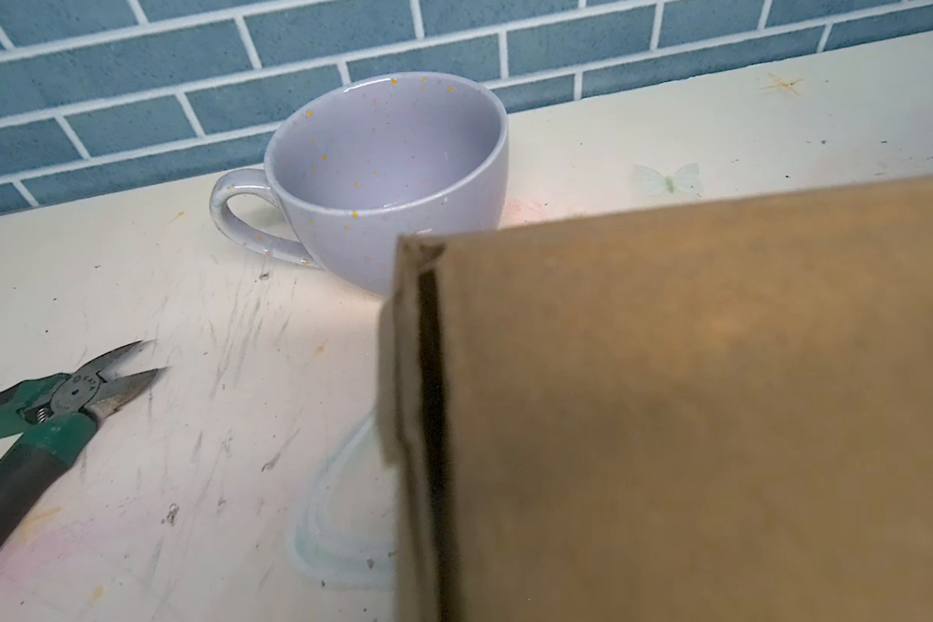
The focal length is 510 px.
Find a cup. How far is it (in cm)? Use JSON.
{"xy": [389, 161], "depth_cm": 31.4}
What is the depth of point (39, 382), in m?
0.257
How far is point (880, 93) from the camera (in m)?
0.367
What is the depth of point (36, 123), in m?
0.395
